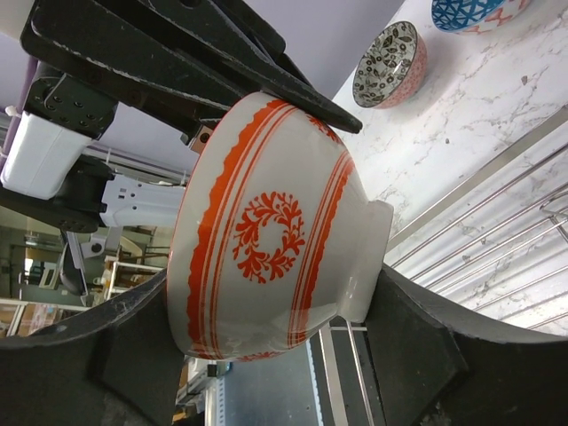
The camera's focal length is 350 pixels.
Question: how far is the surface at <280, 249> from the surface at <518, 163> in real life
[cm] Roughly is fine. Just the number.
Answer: 33

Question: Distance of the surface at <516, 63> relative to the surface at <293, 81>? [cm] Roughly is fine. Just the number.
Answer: 35

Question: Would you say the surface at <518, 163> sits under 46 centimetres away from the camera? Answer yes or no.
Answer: yes

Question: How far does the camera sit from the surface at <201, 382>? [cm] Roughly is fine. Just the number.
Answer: 87

